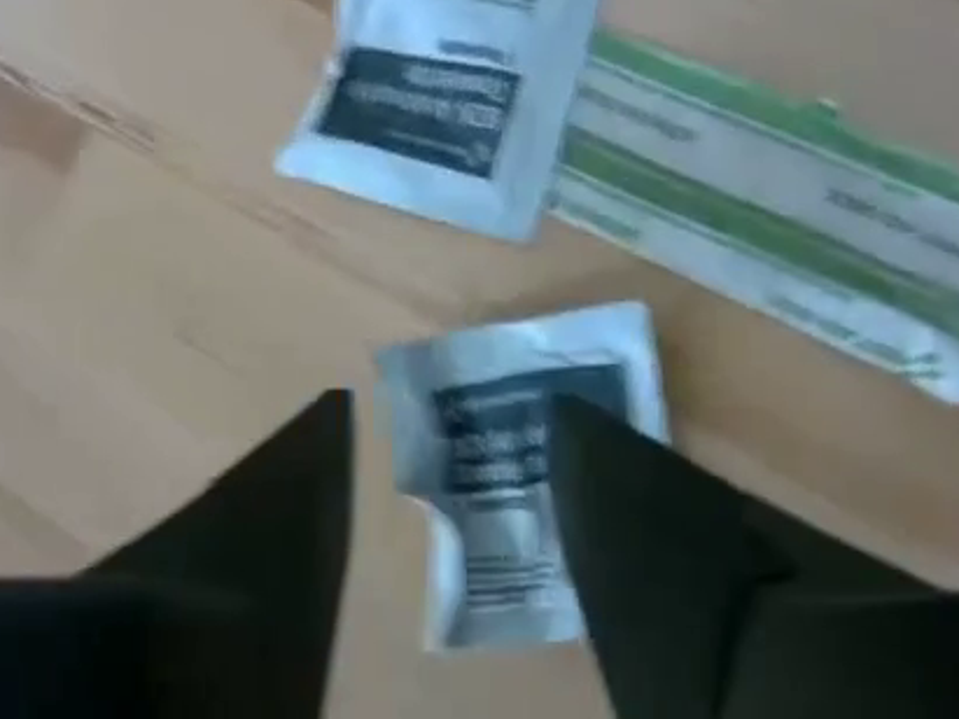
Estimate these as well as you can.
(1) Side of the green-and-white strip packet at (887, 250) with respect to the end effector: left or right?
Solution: Right.
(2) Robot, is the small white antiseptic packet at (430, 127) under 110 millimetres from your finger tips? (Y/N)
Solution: Y.
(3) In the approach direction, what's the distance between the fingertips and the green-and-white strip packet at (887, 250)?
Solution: Roughly 0.020 metres.
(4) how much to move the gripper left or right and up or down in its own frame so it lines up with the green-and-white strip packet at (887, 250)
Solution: 0.069 metres to the right / 0.022 metres up.
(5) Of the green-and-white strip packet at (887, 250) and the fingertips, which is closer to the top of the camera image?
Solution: The green-and-white strip packet at (887, 250).
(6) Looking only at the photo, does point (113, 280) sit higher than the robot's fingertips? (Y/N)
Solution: Y.
